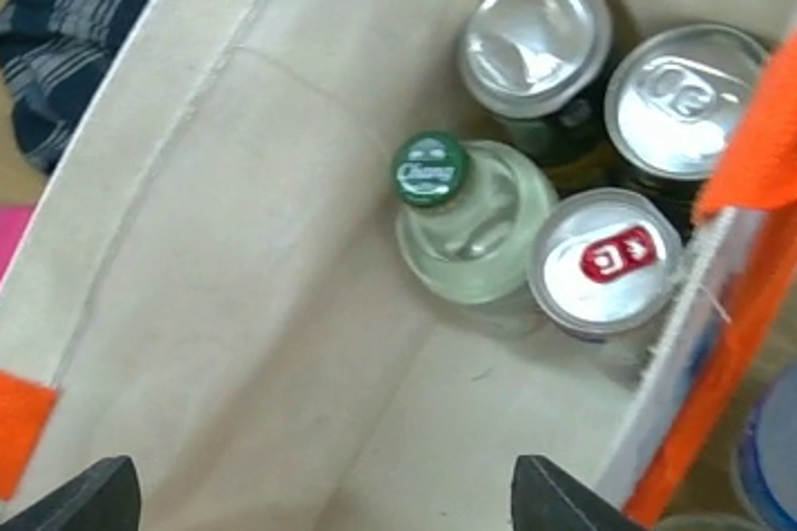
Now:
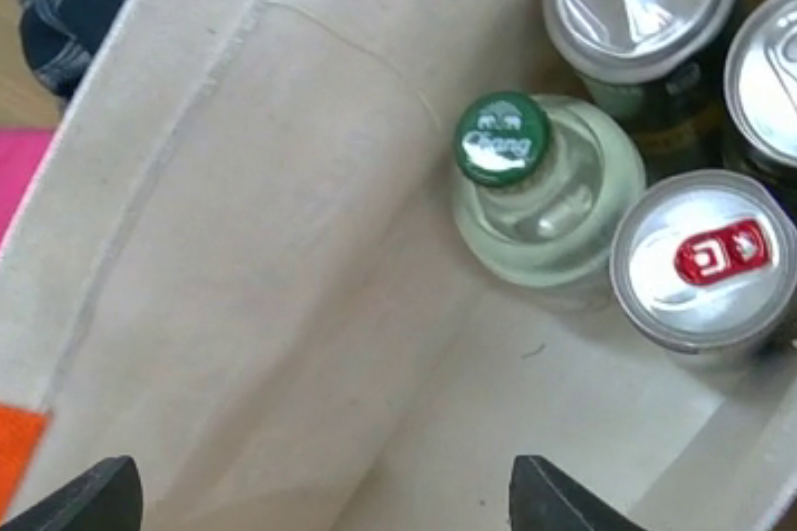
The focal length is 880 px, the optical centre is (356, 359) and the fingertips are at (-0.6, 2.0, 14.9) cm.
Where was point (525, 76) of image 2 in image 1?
[452, 125]
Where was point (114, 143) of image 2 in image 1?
[114, 156]
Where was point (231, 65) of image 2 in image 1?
[207, 96]
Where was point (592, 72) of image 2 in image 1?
[501, 111]
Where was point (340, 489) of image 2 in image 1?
[309, 508]
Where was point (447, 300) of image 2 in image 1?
[400, 327]
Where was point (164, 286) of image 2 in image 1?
[156, 285]
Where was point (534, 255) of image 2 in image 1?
[468, 274]
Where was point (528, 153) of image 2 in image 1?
[451, 179]
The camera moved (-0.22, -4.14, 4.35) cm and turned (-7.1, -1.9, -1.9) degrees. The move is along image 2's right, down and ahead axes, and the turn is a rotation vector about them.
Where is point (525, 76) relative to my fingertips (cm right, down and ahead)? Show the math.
In image 1: (452, 125)
Lens distortion: small
Corrected for the turn = (452, 125) rotated by (7.1, 1.9, 1.9) degrees = (496, 6)
Disparity in y = 6 - 76 = -70 px
Pixels from centre = 6 - 359 = -353 px
Depth = (focal length * move down - pixels from centre * move ahead) / disparity = (880 * (-4.14) - (-353) * 4.35) / (-70) = (-3643.2 - (-1535.55)) / (-70) = -2107.65 / (-70) = 30.1 cm
Right of the camera = (x - centre x) * depth / focal length = (525 - 356) * 30.1 / 880 = 5.8 cm
Down from the camera = (y - centre y) * depth / focal length = (76 - 359) * 30.1 / 880 = -9.7 cm
From the fingertips = (right, down, depth) - fingertips = (5.8, -9.7, 30.1) - (-0.6, 2.0, 14.9) = (6.4, -11.7, 15.2) cm
Between the fingers? no
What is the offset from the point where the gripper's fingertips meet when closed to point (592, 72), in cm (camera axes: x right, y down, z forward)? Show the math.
In image 1: (501, 111)
Lens distortion: small
Corrected for the turn = (501, 111) rotated by (7.1, 1.9, 1.9) degrees = (549, -8)
Disparity in y = -8 - 72 = -80 px
Pixels from centre = -8 - 359 = -367 px
Depth = (focal length * move down - pixels from centre * move ahead) / disparity = (880 * (-4.14) - (-367) * 4.35) / (-80) = (-3643.2 - (-1596.45)) / (-80) = -2046.75 / (-80) = 25.6 cm
Right of the camera = (x - centre x) * depth / focal length = (592 - 356) * 25.6 / 880 = 6.9 cm
Down from the camera = (y - centre y) * depth / focal length = (72 - 359) * 25.6 / 880 = -8.3 cm
From the fingertips = (right, down, depth) - fingertips = (6.9, -8.3, 25.6) - (-0.6, 2.0, 14.9) = (7.5, -10.3, 10.7) cm
Between the fingers? no
